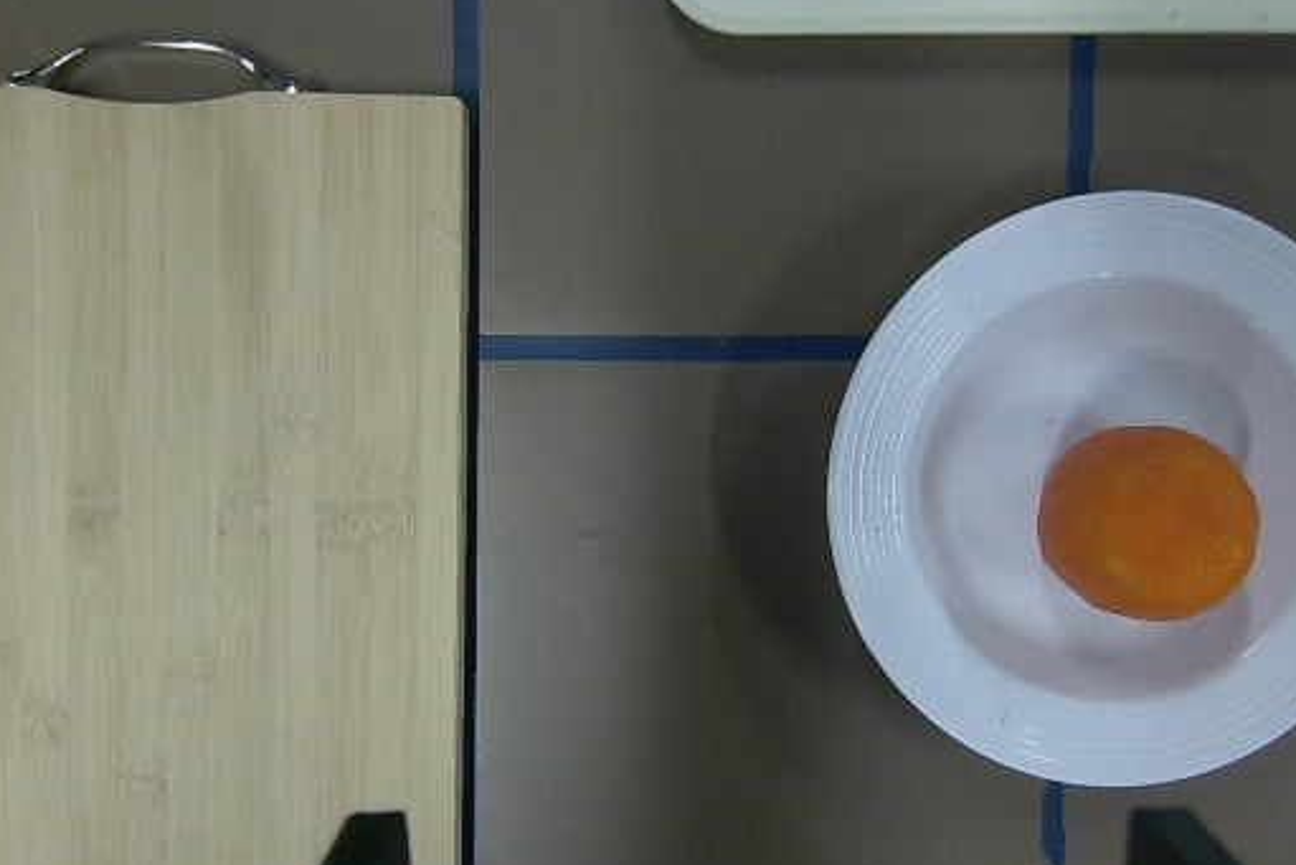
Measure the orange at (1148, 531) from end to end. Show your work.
Actual size ≈ 6.7 cm
Edge pixels: (1148, 427), (1148, 617)
Size in pixels = 617 − 427 = 190 px
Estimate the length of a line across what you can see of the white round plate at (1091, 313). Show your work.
Actual size ≈ 22.4 cm
Edge pixels: (1122, 194), (1122, 785)
Size in pixels = 785 − 194 = 591 px
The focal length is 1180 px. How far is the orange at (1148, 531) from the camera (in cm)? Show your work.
Depth = focal length × actual size / size in pixels = 1180 × 6.7 / 190 = 41.6 cm
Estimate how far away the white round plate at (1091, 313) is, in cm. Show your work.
Depth = focal length × actual size / size in pixels = 1180 × 22.4 / 591 = 44.7 cm
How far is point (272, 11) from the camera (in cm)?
45.8
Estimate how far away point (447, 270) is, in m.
0.456
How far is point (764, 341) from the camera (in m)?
0.469
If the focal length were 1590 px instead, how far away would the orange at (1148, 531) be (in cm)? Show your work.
Depth = focal length × actual size / size in pixels = 1590 × 6.7 / 190 = 56.1 cm
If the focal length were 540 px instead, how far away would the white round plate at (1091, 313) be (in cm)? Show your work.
Depth = focal length × actual size / size in pixels = 540 × 22.4 / 591 = 20.5 cm
